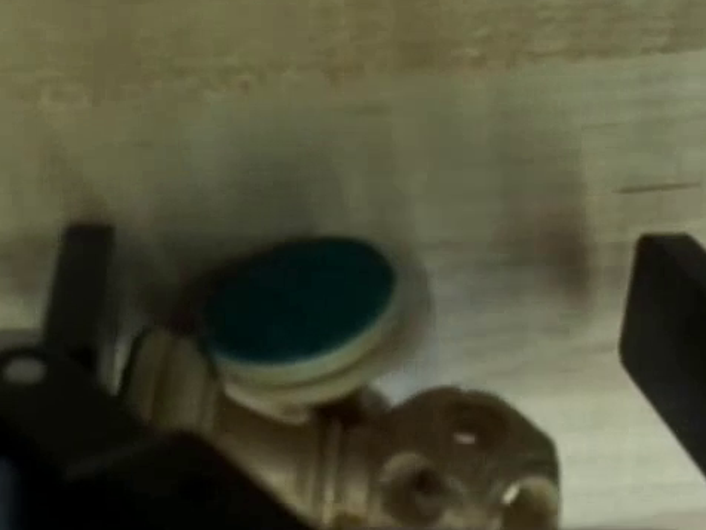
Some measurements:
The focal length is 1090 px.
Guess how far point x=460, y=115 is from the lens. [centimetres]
16.2
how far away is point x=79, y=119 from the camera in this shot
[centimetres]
14.8
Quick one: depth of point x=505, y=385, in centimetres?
18.0
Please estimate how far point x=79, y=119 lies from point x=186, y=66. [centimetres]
1.7
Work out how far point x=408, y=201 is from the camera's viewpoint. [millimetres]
165
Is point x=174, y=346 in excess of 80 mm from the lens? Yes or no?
yes
